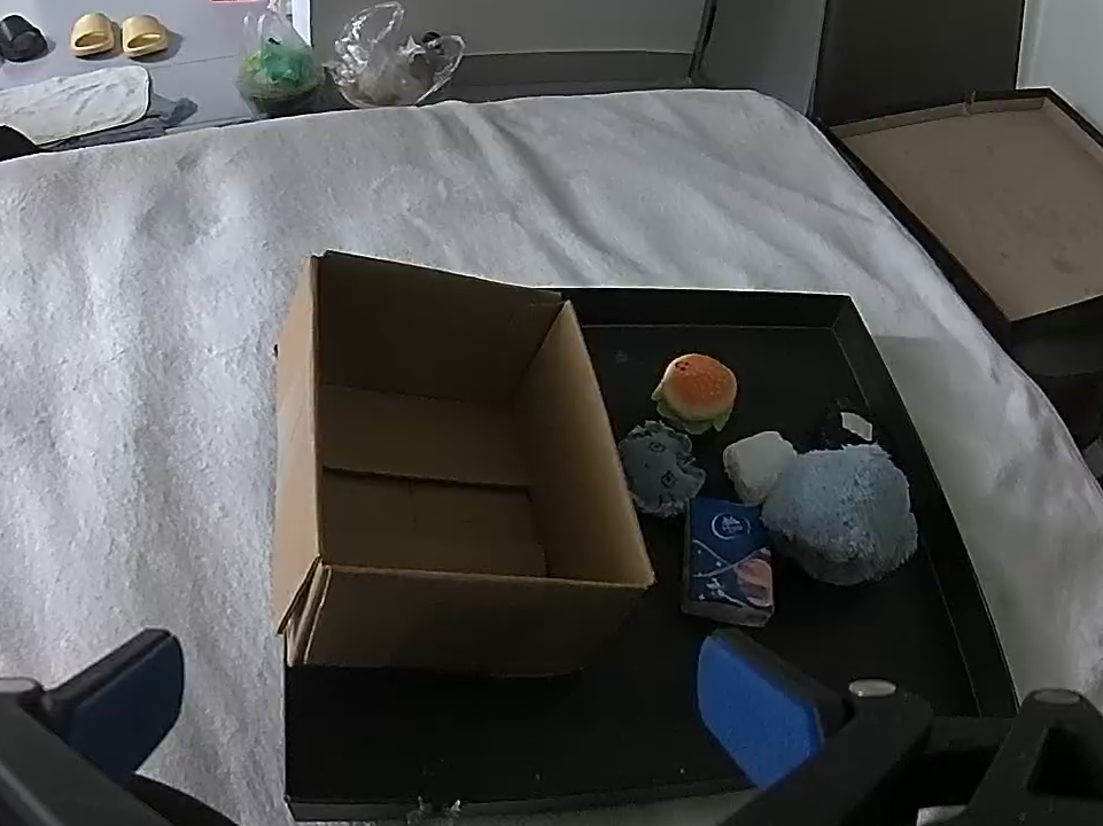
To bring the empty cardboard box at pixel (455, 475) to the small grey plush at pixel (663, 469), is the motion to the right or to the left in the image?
Right
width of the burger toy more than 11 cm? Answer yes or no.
No
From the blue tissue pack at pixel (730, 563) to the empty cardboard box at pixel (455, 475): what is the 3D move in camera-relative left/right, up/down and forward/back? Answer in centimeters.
14.2 cm left, 4.5 cm up and 2.5 cm forward
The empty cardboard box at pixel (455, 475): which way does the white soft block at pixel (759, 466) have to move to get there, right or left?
Left
